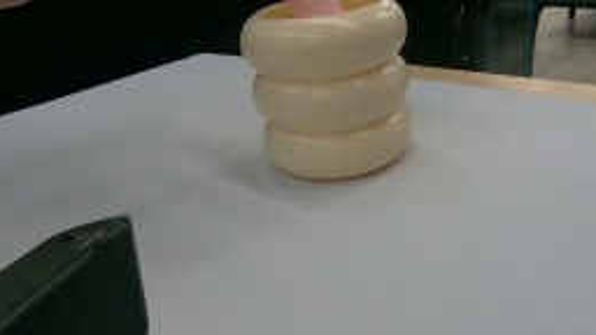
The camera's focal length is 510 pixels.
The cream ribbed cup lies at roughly 29.3 cm from the camera.
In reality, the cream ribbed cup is 9.7 cm wide.
